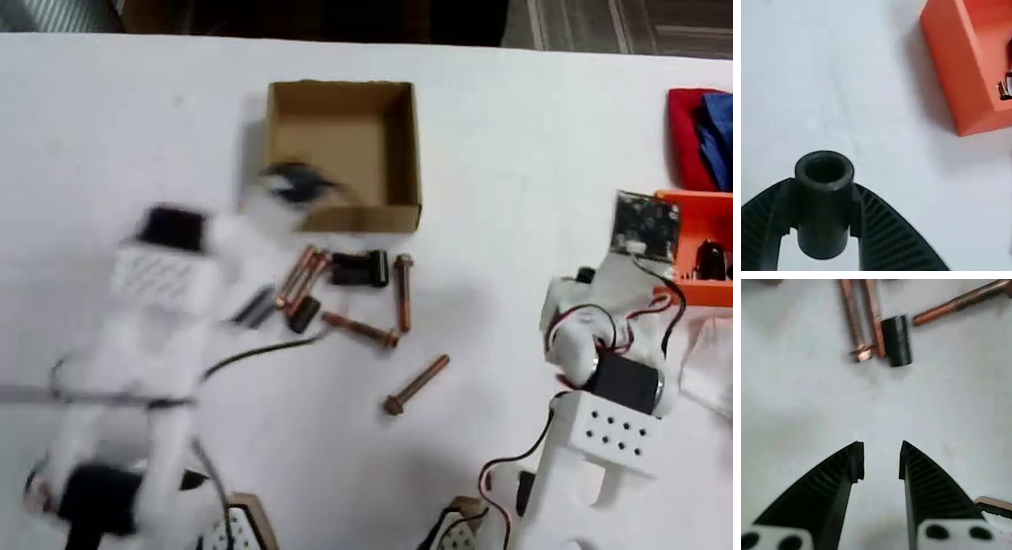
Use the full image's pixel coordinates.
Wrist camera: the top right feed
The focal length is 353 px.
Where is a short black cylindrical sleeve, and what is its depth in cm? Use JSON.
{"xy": [824, 229], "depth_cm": 12.9}
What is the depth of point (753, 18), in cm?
25.9
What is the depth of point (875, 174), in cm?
23.0
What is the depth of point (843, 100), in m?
0.24
